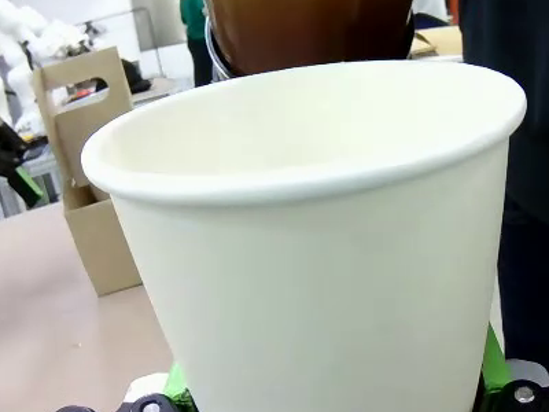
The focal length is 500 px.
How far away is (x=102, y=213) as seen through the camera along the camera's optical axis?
0.439m

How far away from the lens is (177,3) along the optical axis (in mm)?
5457

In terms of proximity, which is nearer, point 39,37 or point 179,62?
point 39,37

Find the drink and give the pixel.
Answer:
(313, 10)

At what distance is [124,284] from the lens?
46.9cm

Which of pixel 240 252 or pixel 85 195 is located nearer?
pixel 240 252

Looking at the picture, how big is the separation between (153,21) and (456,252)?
19.692 ft

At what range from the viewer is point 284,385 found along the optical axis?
7.9 cm

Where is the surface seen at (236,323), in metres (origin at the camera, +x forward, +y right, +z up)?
(0.074, -0.006, -0.018)

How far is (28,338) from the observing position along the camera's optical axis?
0.413 m

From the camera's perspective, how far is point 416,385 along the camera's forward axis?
81 millimetres

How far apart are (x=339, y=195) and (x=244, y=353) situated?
0.106ft

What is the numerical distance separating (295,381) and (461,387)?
37 mm

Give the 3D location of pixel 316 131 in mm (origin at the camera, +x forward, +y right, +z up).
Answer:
(138, 12, 21)

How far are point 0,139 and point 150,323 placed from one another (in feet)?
0.773

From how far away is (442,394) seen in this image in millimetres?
86

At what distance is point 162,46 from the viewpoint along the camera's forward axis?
555.4 centimetres

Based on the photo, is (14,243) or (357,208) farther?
(14,243)
